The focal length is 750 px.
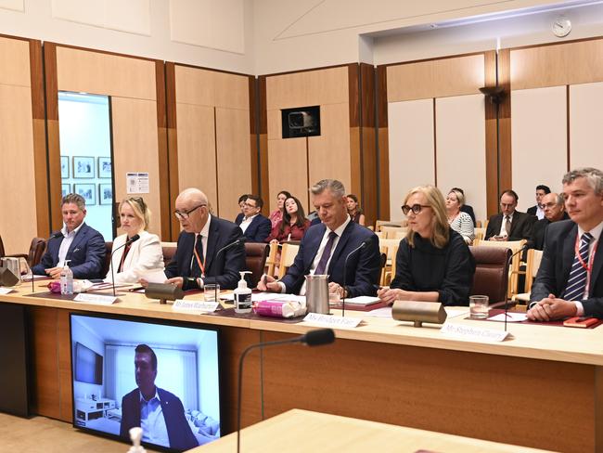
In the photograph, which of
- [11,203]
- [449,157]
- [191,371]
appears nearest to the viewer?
[191,371]

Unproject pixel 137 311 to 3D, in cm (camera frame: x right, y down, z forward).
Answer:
(-84, 43, 383)

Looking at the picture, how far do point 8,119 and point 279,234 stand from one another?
3.55 metres

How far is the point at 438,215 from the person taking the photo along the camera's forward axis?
3.95 metres

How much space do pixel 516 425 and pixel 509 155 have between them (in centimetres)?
827

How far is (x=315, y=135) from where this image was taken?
11.7m

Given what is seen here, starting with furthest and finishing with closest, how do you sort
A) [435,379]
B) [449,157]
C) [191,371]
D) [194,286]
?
[449,157] → [194,286] → [191,371] → [435,379]

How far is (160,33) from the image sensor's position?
415 inches

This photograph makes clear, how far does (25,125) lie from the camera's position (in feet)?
29.1

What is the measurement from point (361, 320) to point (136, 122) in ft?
25.1

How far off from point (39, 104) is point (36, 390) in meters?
5.28

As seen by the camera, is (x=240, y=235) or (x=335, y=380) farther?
(x=240, y=235)

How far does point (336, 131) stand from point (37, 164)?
452 cm

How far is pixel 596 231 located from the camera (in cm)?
345

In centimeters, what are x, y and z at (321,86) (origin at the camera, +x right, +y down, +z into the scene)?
(31, -215, 1152)

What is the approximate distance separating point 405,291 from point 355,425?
1.99m

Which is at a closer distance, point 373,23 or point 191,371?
point 191,371

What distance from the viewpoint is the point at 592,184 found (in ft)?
11.2

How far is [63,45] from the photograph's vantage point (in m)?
9.25

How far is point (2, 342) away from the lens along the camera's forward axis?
4637 mm

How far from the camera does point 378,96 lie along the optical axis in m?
11.5

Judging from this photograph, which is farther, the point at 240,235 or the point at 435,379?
the point at 240,235

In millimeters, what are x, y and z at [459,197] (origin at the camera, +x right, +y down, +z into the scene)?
(1939, -358, 9180)
